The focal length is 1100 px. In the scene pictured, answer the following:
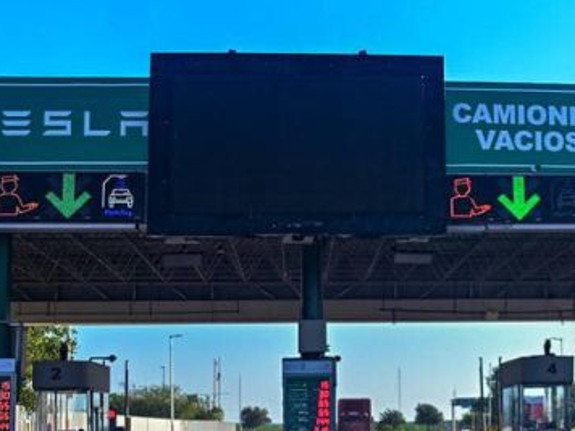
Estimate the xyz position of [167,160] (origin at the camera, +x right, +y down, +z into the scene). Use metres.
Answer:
(-1.79, -0.82, 17.04)

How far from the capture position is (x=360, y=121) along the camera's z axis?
17063 millimetres

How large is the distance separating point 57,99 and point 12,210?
6.97ft

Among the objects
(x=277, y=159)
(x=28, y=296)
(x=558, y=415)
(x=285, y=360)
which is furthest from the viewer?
(x=28, y=296)

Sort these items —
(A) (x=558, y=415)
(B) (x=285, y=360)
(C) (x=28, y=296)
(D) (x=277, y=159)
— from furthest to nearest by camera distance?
(C) (x=28, y=296), (A) (x=558, y=415), (B) (x=285, y=360), (D) (x=277, y=159)

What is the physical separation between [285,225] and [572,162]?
6.20 metres

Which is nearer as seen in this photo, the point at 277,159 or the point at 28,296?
the point at 277,159

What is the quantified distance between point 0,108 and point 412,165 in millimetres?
7789

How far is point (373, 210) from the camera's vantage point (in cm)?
1692

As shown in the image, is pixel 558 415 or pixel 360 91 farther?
pixel 558 415

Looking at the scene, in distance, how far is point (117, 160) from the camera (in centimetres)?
1990

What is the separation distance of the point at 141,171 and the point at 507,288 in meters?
15.2

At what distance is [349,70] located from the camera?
56.5 feet

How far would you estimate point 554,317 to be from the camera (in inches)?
1345

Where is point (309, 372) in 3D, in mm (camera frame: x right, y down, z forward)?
(415, 2945, 20639)

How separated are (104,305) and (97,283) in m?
2.76

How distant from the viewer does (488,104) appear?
1990 cm

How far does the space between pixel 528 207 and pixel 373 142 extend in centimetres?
408

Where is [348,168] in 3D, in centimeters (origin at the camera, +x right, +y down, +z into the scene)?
(94, -72, 1695)

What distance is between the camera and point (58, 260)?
2722 centimetres

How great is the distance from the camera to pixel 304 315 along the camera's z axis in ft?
70.2

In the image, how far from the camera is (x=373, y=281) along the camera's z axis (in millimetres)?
30797

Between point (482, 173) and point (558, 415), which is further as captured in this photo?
point (558, 415)
